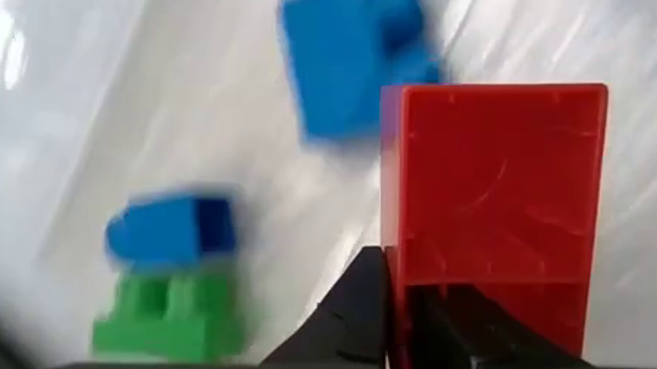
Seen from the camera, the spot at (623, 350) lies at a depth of 17.1 centimetres.
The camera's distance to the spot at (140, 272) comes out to 21.3 centimetres.
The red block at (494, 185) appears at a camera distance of 8.0 centimetres.
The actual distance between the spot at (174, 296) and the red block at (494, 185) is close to 16.4 centimetres.
